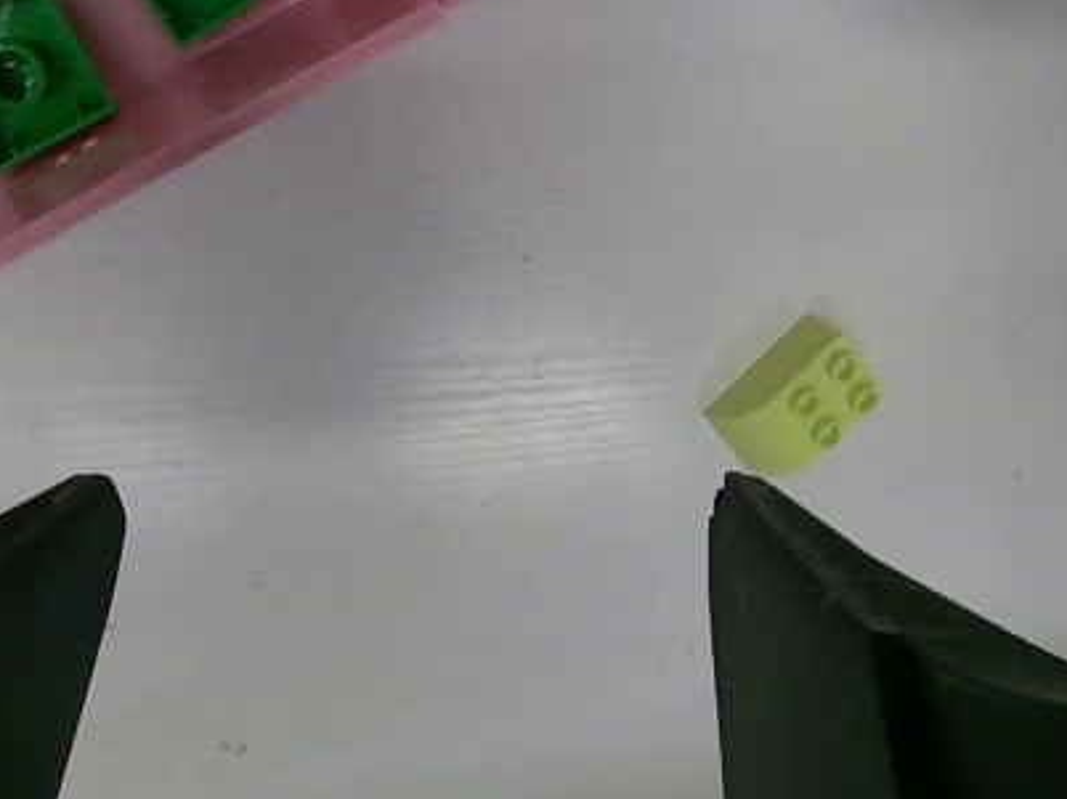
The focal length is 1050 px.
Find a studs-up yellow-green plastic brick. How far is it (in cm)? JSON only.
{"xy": [808, 391], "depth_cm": 32.6}
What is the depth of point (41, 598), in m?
0.121
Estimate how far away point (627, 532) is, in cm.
35.1
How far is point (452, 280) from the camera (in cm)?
29.7
